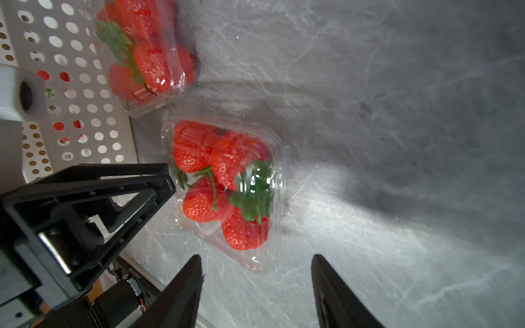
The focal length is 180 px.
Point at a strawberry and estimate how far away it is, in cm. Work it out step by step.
Pixel: (195, 135)
Edge pixels: (187, 172), (199, 123)
Apparent size = √((199 - 187)² + (172 - 123)²) = 50 px
Physical size ≈ 3.9 cm
Distance from the camera = focal length × physical size / apparent size = 180 × 3.9 / 50 = 14.0 cm
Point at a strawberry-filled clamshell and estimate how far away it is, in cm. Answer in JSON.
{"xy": [227, 156], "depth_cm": 12.5}
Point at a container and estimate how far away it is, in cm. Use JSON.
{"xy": [148, 65], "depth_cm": 13.1}
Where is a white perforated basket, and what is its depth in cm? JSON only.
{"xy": [84, 130], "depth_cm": 20.7}
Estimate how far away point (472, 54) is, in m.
0.08
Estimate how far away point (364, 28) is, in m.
0.09
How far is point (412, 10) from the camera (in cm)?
8.4
